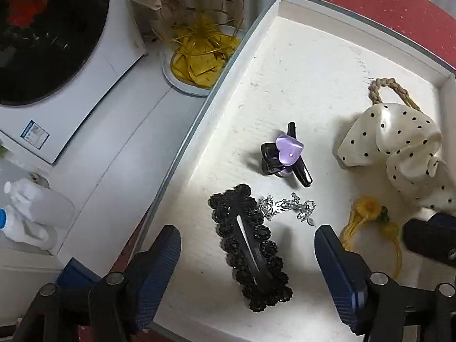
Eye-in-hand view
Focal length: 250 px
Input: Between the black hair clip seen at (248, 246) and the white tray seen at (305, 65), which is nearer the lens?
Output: The black hair clip.
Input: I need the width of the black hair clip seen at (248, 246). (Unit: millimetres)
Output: 29 mm.
